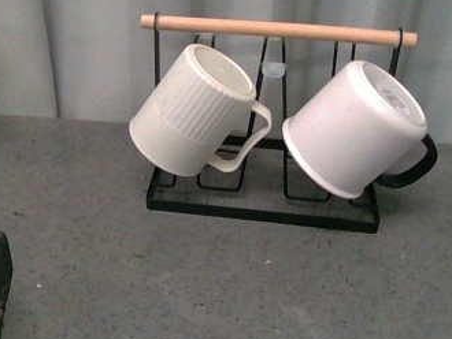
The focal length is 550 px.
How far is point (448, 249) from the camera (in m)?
0.494
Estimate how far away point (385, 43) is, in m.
0.479
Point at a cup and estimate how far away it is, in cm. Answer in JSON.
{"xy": [204, 93], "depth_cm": 45.3}
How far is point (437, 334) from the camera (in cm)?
41.5
